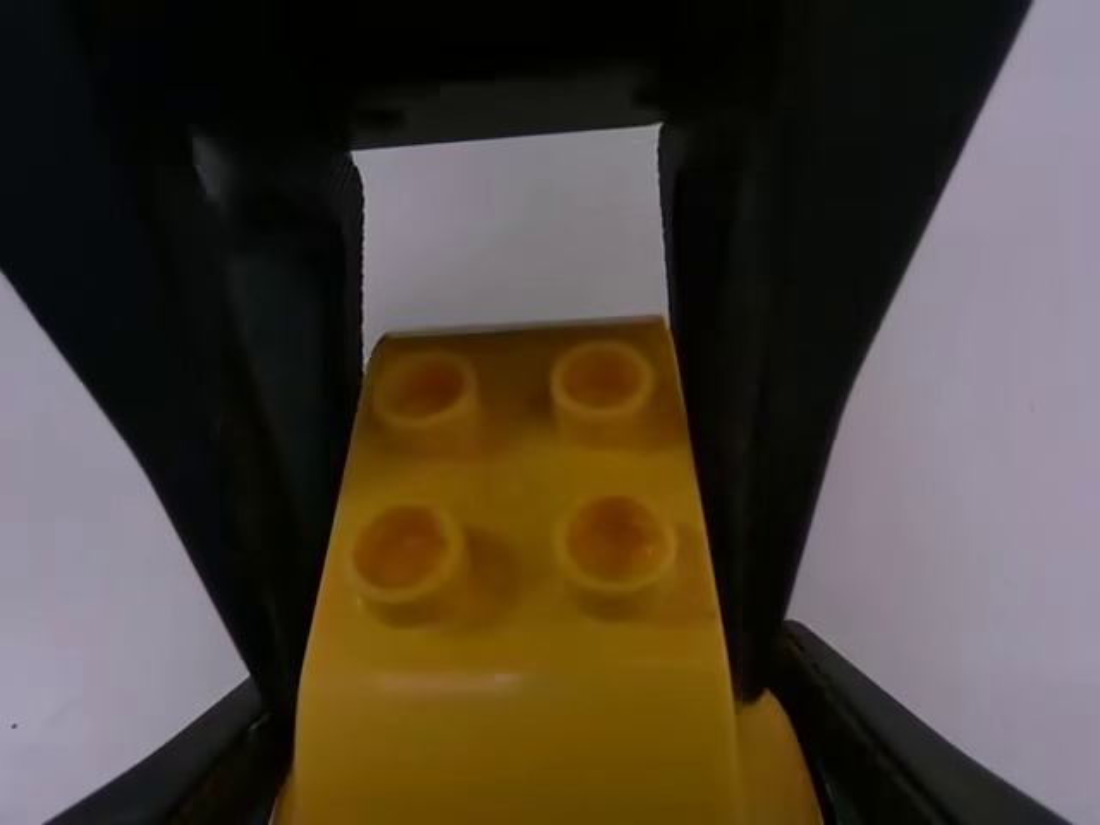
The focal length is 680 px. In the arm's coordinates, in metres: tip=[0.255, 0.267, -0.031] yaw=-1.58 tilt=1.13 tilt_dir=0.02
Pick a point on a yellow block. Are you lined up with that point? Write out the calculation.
Yellow block: at (518, 653)
Spot straight below the gripper: (557, 667)
Error right in the image ≈ 0.000 m
Error up in the image ≈ -0.014 m, after correcting for the viewing angle (in raw pixels, the point is above the landing spot)
Image right, in the arm's axes = (cos(yaw), sin(yaw)) = (cos(-1.58), sin(-1.58)) = (-0.009, -1.000)
Image up, in the arm's axes = (-sin(yaw), cos(yaw)) = (1.000, -0.009)
Move = error right × image right + error up × image up = 0.000 × (-0.009, -1.000) + (-0.014) × (1.000, -0.009) = (-0.014, 0.000) m
Target = tip + move = (0.255, 0.267) + (-0.014, 0.000) = (0.241, 0.267) m
Distance to move = √((-0.014)² + 0.000²) = 0.014 m
Lined up (within 0.02 m)? 0.014 < 0.02, so yes
